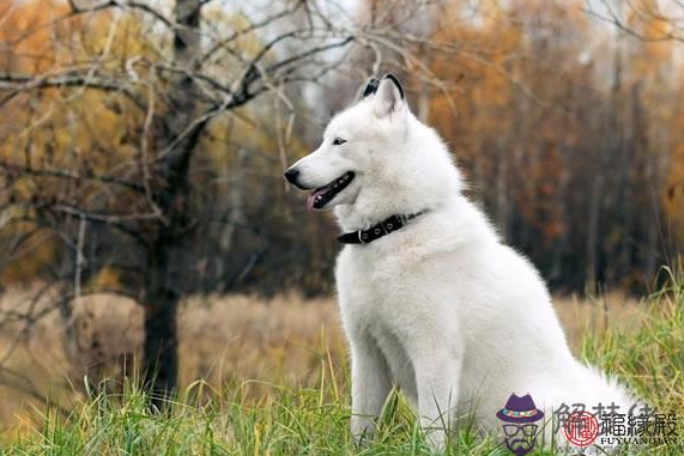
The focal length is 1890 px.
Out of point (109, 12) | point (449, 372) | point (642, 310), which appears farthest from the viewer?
point (109, 12)

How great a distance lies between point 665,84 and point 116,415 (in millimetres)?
50219

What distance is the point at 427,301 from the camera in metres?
6.88

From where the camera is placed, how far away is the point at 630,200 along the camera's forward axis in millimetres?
52731

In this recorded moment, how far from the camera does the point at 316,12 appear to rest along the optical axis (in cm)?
1282

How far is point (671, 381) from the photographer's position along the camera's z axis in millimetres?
9043

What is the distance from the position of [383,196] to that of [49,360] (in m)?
13.8

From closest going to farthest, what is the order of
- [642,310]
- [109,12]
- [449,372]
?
[449,372] → [642,310] → [109,12]

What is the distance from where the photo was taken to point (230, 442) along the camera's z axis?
7372 mm

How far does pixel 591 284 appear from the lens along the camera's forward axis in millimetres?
13176

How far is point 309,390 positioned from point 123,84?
4.74 metres

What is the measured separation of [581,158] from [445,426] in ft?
164

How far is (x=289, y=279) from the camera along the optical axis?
26217 mm

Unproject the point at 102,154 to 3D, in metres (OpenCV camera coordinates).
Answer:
(-2.24, -0.68, 17.67)

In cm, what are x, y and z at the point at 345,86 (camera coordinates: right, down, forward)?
(7, -284, 3801)

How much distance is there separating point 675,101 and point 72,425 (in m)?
51.0

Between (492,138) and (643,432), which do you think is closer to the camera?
(643,432)

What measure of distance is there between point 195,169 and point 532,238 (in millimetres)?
40586

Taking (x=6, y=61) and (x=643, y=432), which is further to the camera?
(x=6, y=61)

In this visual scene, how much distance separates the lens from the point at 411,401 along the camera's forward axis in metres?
7.45

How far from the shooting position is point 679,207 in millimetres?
43778

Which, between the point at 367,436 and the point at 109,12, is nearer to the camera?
the point at 367,436

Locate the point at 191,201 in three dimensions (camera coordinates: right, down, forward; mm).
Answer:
(-1209, -211, 15129)
